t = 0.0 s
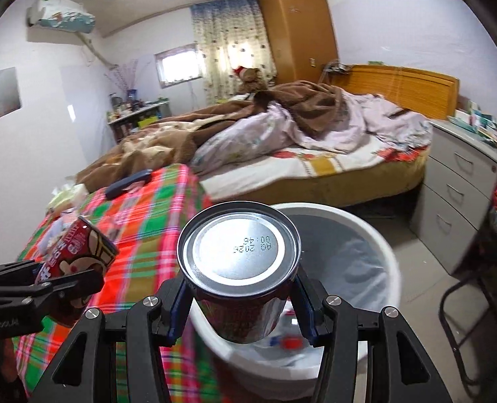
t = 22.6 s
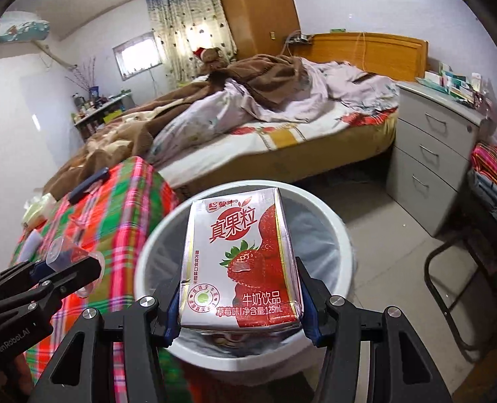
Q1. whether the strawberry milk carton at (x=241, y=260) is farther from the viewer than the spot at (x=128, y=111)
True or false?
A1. false

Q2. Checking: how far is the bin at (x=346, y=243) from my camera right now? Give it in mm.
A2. 188 millimetres

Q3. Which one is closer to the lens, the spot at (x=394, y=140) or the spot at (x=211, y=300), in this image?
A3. the spot at (x=211, y=300)

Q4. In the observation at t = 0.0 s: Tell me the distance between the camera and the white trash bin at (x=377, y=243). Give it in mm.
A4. 216 millimetres

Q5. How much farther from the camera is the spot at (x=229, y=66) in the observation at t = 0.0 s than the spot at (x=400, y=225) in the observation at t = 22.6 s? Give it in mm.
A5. 1502 millimetres

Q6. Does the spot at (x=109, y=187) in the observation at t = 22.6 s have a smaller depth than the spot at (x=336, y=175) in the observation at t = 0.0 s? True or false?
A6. true

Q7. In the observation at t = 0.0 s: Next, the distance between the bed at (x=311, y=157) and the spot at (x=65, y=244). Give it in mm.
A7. 774 millimetres

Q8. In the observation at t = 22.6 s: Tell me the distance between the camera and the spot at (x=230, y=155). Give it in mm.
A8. 641 millimetres

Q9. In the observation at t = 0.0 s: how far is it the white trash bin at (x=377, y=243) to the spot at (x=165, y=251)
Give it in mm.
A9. 285 millimetres

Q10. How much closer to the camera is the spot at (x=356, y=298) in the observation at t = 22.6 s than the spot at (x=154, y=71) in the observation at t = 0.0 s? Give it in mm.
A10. 1554 millimetres

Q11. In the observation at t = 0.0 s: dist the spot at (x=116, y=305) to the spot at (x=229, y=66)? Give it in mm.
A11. 2796 millimetres

